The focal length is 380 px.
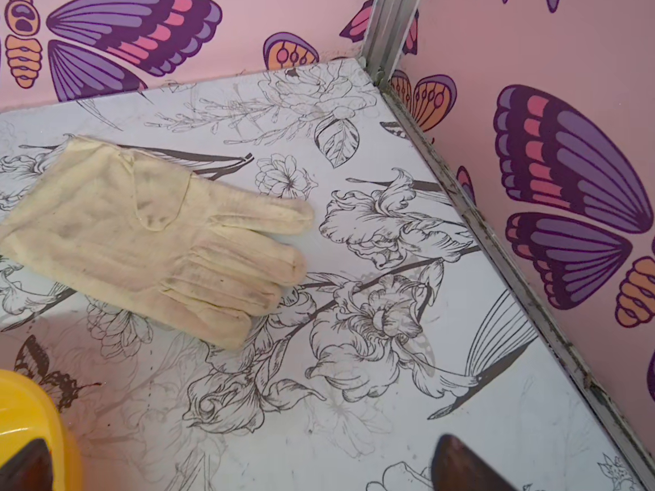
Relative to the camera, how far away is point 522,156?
0.383 m

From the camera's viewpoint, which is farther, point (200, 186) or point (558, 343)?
point (558, 343)

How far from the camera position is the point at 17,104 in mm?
363

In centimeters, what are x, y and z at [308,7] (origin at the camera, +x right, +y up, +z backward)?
(-2.5, 25.1, -43.9)

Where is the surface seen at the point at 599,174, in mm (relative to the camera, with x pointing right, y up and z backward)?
(189, 48, -330)

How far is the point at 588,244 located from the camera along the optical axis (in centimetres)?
34.9

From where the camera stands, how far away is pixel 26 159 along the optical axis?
31.2 centimetres

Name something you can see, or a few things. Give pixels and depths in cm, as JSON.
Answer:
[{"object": "cream glove", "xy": [152, 238], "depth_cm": 29.3}]

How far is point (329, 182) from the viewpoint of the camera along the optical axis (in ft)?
1.212

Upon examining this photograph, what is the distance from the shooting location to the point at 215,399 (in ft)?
0.810

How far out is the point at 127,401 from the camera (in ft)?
0.760

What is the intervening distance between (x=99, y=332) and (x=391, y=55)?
1.463 ft

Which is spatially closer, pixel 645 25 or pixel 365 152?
pixel 645 25

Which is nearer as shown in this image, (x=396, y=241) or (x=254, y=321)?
(x=254, y=321)

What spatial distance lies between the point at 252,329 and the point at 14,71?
1.182 ft

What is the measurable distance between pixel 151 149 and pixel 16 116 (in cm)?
15.3

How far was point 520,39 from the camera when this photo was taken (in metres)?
0.362

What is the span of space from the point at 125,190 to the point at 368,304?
0.226 meters
